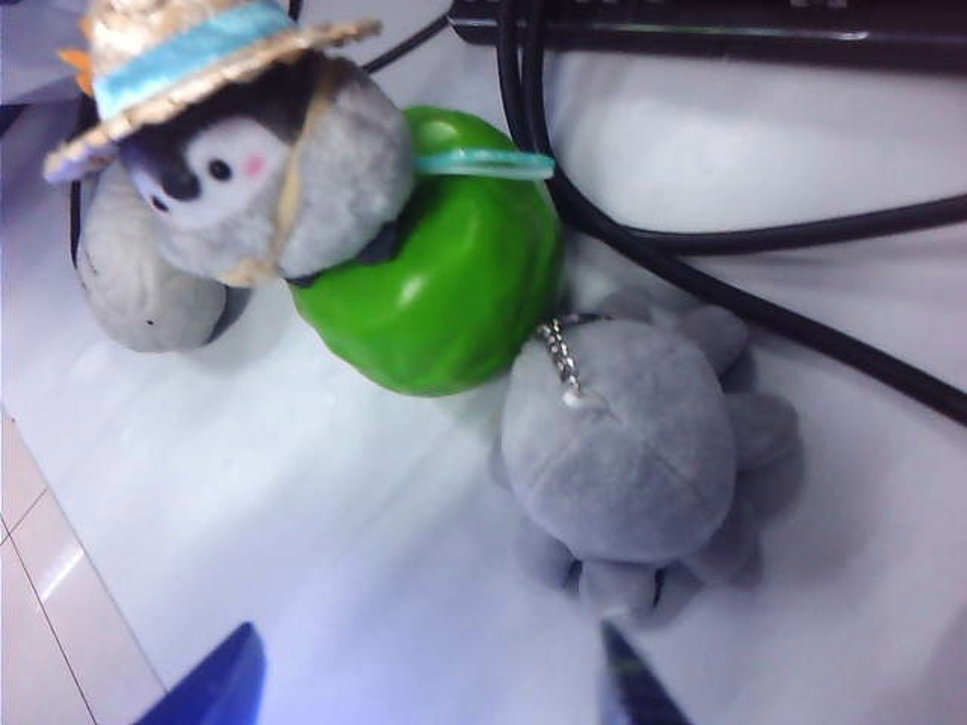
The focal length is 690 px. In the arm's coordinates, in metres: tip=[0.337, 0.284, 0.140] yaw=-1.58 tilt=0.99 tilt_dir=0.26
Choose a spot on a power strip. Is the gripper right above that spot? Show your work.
Power strip: at (892, 33)
Going straight down, the gripper lands at: (611, 636)
Offset right in the picture ≈ 0.092 m
Offset up in the picture ≈ 0.154 m
Picture right, in the arm's axes = (cos(yaw), sin(yaw)) = (cos(-1.58), sin(-1.58)) = (-0.009, -1.000)
Picture up, in the arm's axes = (-sin(yaw), cos(yaw)) = (1.000, -0.009)
Move = offset right · picture right + offset up · picture up = 0.092 · (-0.009, -1.000) + 0.154 · (1.000, -0.009) = (0.153, -0.093) m
New position = tip + move = (0.337, 0.284) + (0.153, -0.093) = (0.490, 0.191) m
Distance to move = √(0.153² + (-0.093)²) = 0.179 m
Lined up (within 0.02 m)? 0.179 ≥ 0.02, so no
